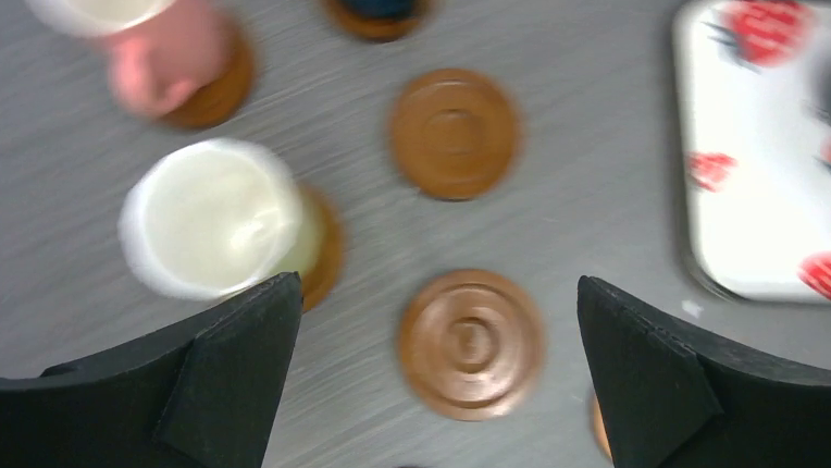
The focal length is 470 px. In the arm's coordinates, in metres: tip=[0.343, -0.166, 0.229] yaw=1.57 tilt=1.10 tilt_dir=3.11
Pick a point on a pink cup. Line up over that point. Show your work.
Pink cup: at (133, 5)
Spot straight below the gripper: (428, 311)
Offset right in the picture ≈ -0.181 m
Offset up in the picture ≈ 0.177 m
Picture right, in the arm's axes = (cos(yaw), sin(yaw)) = (cos(1.57), sin(1.57)) = (0.001, 1.000)
Picture up, in the arm's axes = (-sin(yaw), cos(yaw)) = (-1.000, 0.001)
Move = offset right × picture right + offset up × picture up = -0.181 × (0.001, 1.000) + 0.177 × (-1.000, 0.001) = (-0.177, -0.181) m
New position = tip + move = (0.343, -0.166) + (-0.177, -0.181) = (0.166, -0.347) m
Length of the move = √((-0.177)² + (-0.181)²) = 0.253 m
Lined up already (within 0.02 m)? 0.253 ≥ 0.02, so no
